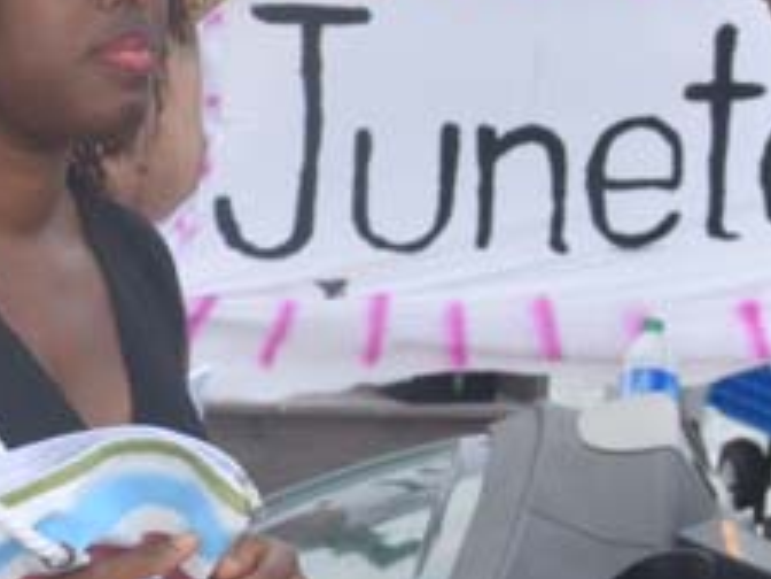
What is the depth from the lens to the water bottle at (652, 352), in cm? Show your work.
Opposite edges: (651, 316), (651, 395)
True span across the view ≈ 16.7 cm
Span in the image = 395 − 316 = 79 px
Focal length ≈ 2600 px
Depth = focal length × true span ÷ span in the image = 2600 × 16.7 ÷ 79 = 549.6 cm
